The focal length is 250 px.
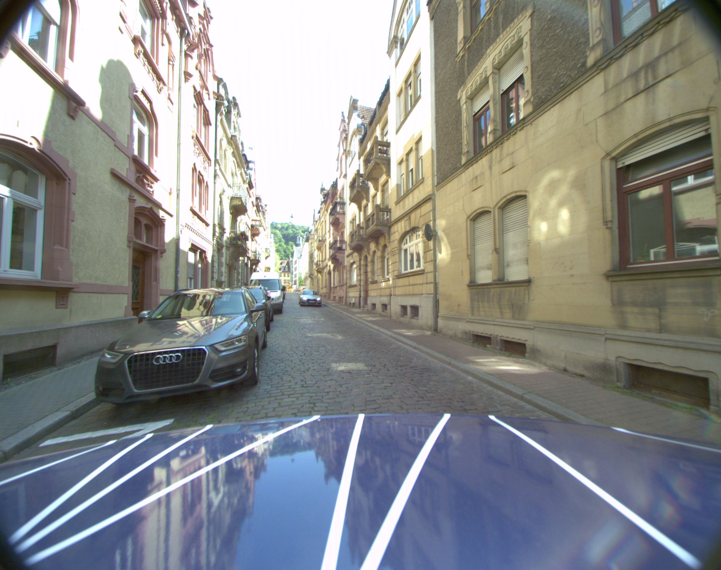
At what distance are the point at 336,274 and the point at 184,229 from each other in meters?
17.8

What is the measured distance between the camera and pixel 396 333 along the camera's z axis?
28.9 ft

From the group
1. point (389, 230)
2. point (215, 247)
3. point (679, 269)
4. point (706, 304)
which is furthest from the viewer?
point (215, 247)

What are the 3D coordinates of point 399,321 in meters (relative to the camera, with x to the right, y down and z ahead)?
(1.68, 1.49, 11.26)

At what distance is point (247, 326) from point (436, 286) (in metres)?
6.29

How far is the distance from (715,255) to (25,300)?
33.1 ft

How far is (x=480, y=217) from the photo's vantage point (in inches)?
268

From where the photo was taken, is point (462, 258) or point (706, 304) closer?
point (706, 304)

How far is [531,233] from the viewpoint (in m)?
5.30

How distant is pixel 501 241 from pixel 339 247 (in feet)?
64.3

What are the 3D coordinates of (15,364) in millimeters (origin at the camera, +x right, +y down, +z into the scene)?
(-5394, 1193, 3941)

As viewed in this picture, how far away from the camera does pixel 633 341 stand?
3624 mm

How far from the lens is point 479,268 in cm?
686

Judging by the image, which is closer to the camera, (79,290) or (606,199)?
(606,199)

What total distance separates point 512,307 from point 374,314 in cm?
949

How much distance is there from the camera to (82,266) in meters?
5.35

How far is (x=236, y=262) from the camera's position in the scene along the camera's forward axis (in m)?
20.0

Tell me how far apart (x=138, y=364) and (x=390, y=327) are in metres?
8.11

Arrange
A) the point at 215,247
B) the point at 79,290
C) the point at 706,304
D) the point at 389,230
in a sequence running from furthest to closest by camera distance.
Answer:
the point at 215,247 > the point at 389,230 > the point at 79,290 > the point at 706,304

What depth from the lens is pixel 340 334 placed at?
9.22 metres

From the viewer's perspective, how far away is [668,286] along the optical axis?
10.8 ft

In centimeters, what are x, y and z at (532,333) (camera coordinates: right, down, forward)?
(342, 92, 508)
